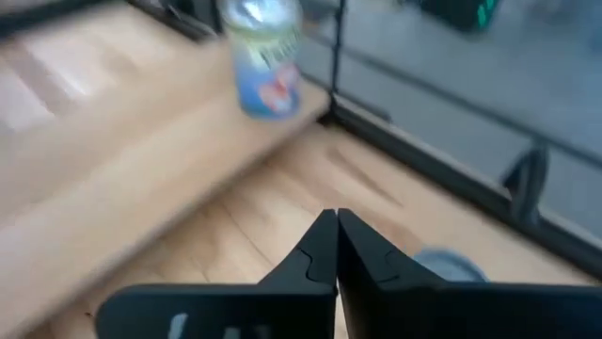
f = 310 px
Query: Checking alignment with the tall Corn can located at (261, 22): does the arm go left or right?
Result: Left
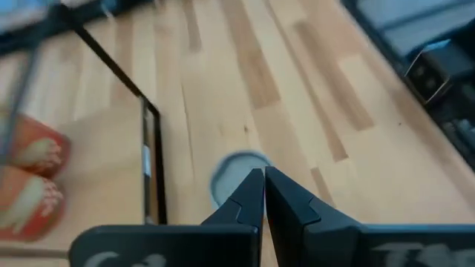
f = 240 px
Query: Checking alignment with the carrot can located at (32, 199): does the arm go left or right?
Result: Left
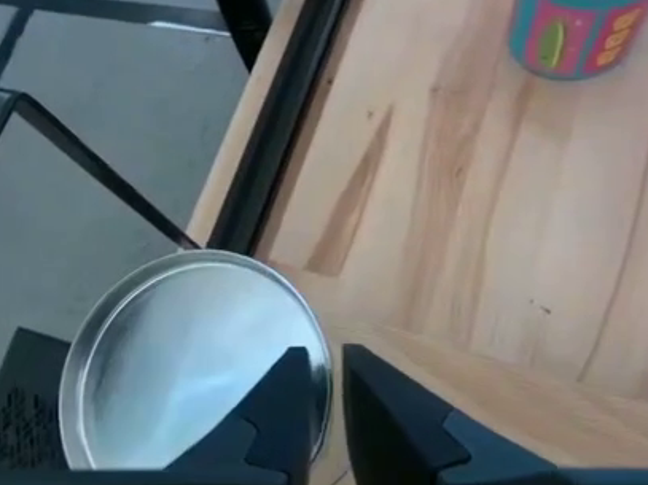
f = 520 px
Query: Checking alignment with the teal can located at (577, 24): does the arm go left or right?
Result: Right
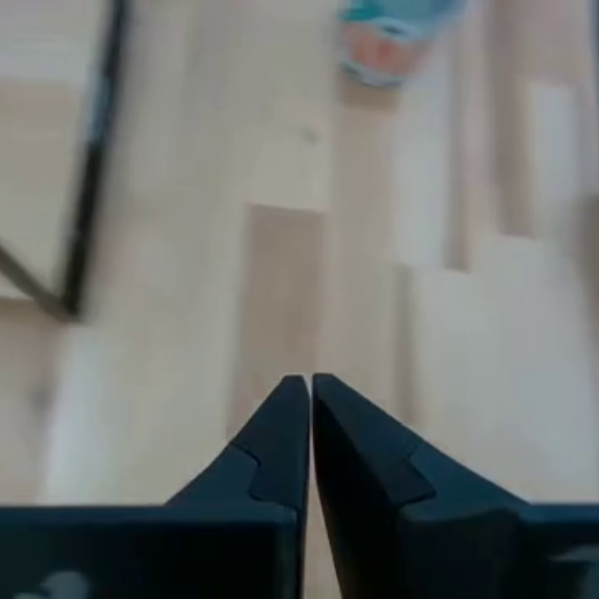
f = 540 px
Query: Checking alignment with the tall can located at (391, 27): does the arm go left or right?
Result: Right
